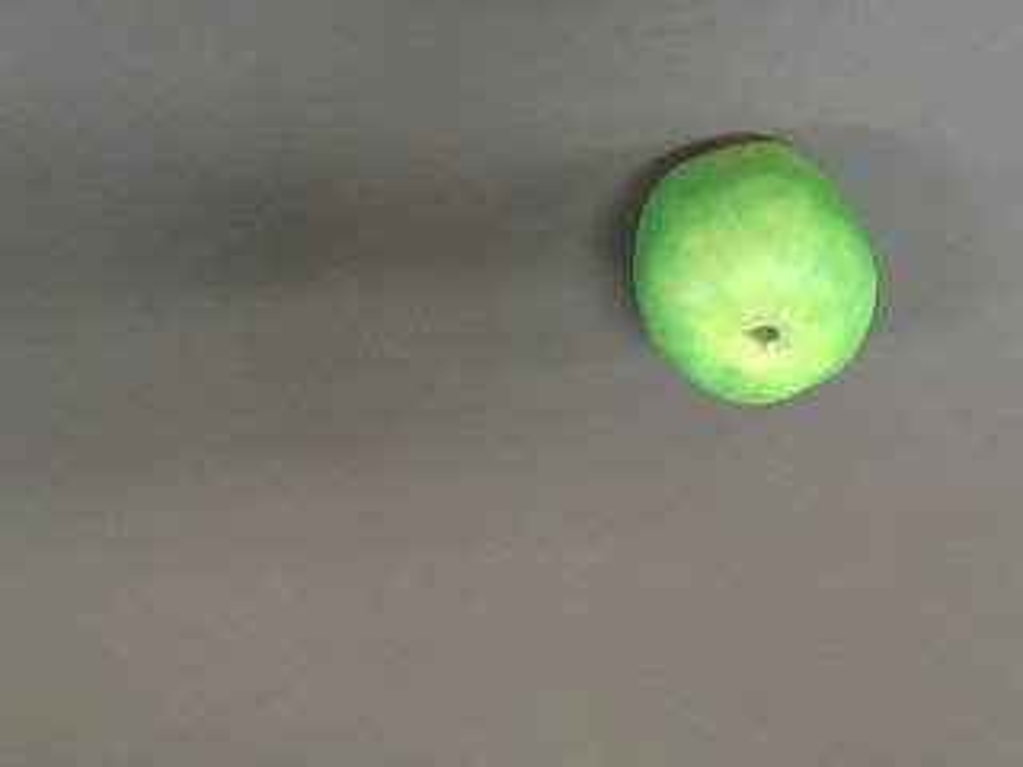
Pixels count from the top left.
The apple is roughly 0.074 m across.
